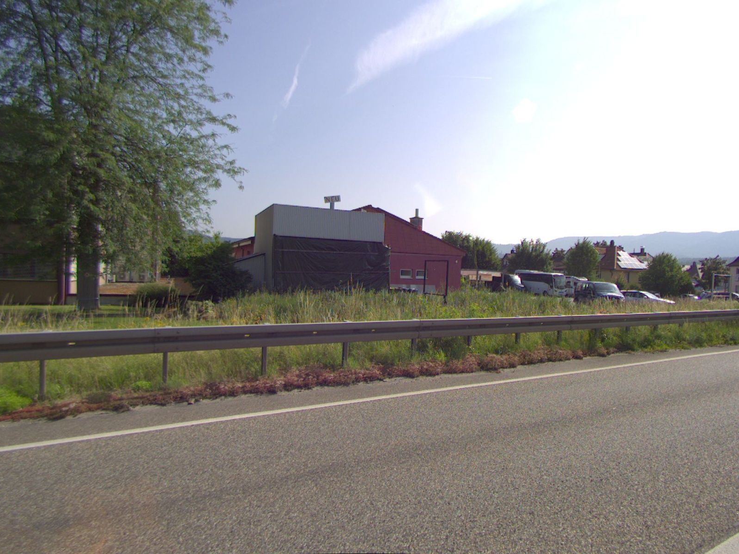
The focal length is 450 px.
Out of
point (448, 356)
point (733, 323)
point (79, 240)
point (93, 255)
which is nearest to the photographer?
point (448, 356)

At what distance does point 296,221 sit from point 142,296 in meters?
10.7

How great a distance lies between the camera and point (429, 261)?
3318 cm

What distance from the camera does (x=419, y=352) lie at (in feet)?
26.6

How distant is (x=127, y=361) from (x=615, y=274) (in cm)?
7548

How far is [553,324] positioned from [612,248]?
77869 millimetres

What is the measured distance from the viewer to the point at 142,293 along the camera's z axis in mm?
26352

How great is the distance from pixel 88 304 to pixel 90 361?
15.8m

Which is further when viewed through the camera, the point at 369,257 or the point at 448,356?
the point at 369,257

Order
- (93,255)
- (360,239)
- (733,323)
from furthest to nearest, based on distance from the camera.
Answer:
1. (360,239)
2. (93,255)
3. (733,323)

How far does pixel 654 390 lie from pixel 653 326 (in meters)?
6.36

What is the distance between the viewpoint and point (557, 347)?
30.4 feet

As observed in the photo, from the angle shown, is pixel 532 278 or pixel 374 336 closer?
pixel 374 336

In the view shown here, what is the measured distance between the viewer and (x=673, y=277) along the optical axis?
2738 inches

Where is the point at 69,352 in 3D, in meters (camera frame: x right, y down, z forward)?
(-3.36, 0.81, 5.06)

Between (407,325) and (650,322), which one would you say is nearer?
(407,325)

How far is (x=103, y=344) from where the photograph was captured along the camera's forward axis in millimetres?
5216

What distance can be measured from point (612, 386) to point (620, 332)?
16.8 feet

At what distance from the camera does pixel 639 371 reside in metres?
7.92

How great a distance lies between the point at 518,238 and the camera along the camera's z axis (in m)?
69.2

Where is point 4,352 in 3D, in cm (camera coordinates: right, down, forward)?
(-384, 76, 475)

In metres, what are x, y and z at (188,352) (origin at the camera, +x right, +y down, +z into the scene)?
(-2.67, 1.08, 6.69)

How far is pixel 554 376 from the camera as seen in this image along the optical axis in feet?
24.0
